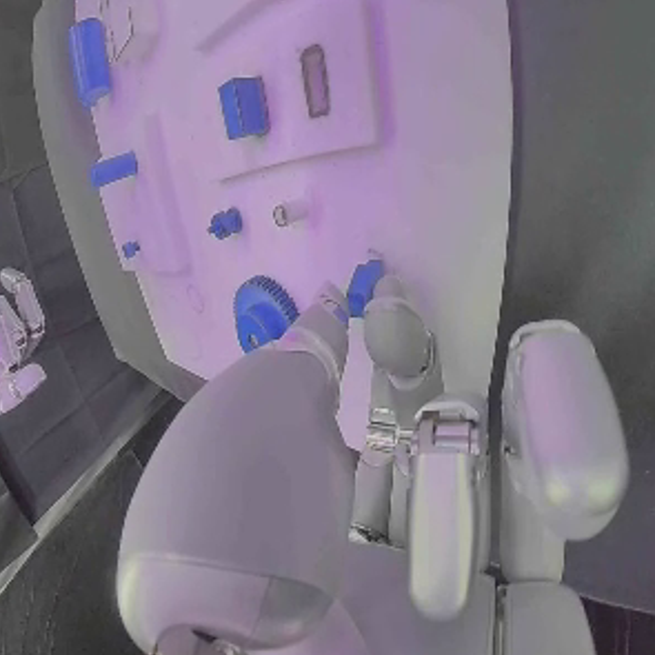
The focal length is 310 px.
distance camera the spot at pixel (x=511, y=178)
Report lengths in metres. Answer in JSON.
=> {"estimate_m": 0.100}
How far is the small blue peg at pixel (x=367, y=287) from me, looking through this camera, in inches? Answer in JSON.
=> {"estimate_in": 5.1}
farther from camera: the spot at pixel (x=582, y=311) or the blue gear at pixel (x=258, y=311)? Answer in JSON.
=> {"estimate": "blue gear at pixel (x=258, y=311)"}
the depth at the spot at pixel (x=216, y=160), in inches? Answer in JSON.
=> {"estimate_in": 6.6}
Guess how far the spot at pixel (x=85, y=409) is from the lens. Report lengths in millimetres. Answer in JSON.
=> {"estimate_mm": 1086}
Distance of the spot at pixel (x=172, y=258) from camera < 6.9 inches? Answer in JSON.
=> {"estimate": false}
